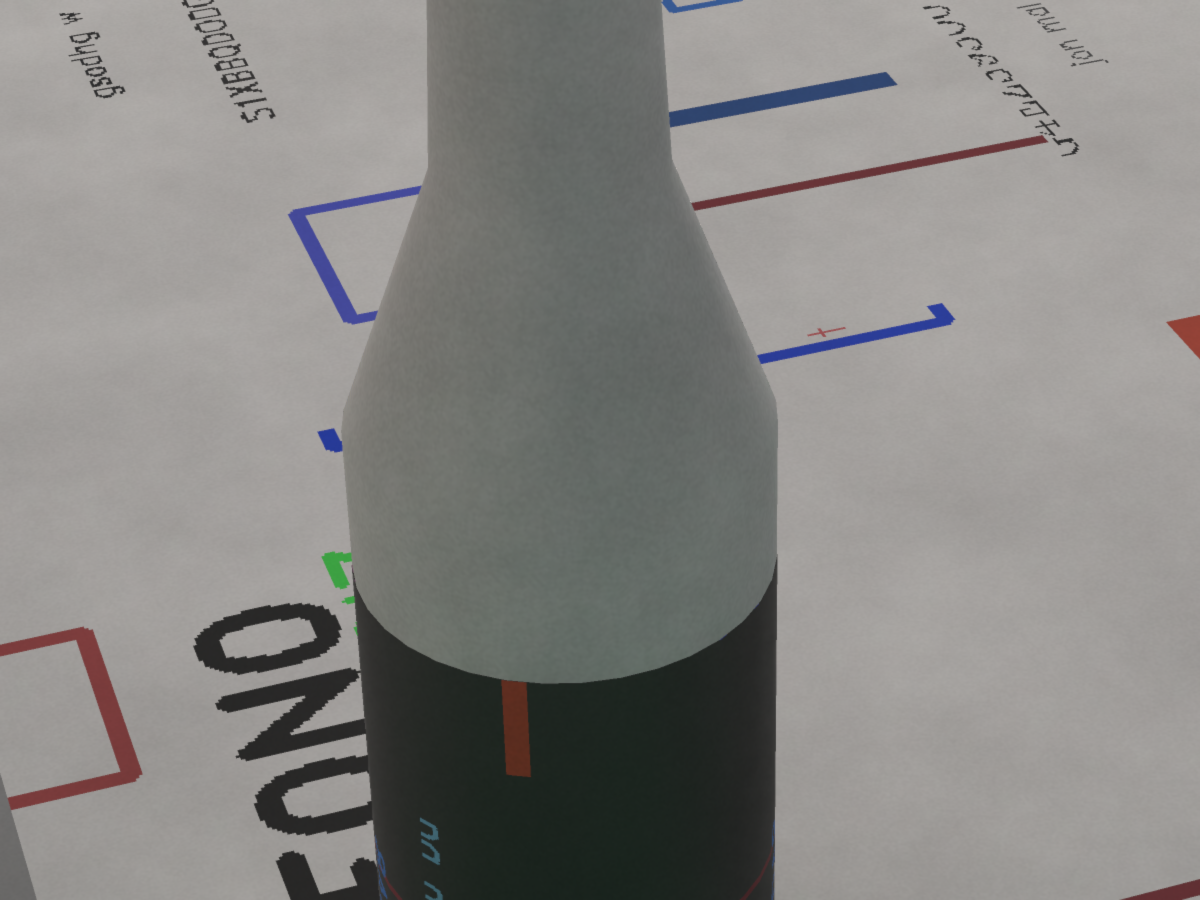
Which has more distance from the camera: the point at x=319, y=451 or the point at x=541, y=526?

The point at x=319, y=451.

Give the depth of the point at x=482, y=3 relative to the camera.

Approximately 0.398 meters.

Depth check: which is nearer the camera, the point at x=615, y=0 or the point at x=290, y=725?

The point at x=615, y=0.

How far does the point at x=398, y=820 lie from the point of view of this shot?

Approximately 0.467 meters.

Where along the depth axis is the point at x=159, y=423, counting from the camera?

Approximately 0.696 meters.

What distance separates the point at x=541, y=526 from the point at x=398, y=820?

Approximately 0.065 meters.

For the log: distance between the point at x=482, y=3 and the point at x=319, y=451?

Approximately 0.296 meters.

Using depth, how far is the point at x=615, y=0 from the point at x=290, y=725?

Approximately 0.245 meters.

